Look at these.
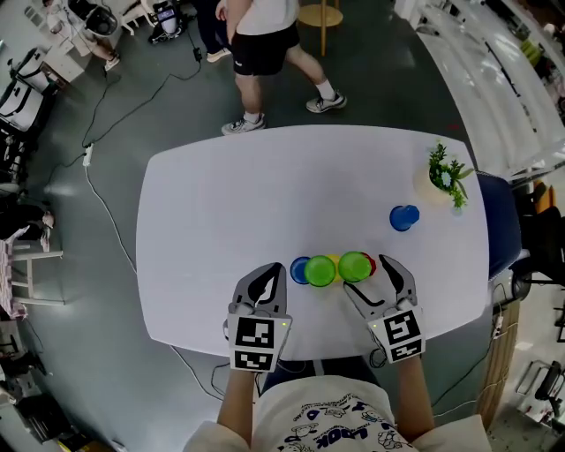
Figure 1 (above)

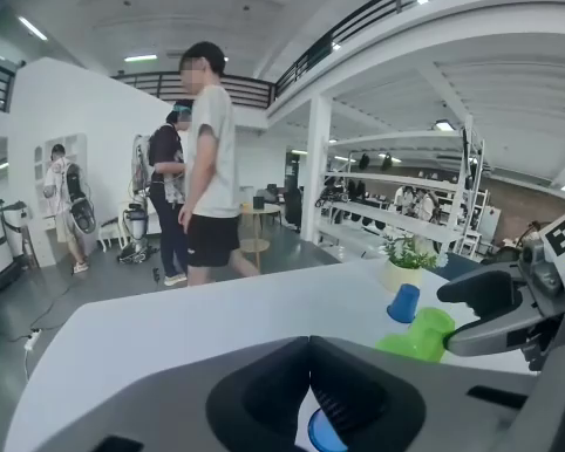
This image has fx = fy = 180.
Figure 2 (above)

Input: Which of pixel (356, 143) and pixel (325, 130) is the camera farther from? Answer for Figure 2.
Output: pixel (325, 130)
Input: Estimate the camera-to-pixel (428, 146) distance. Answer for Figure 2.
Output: 1.51 meters
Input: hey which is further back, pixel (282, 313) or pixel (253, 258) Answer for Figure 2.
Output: pixel (253, 258)
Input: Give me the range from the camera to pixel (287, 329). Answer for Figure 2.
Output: 0.33 meters
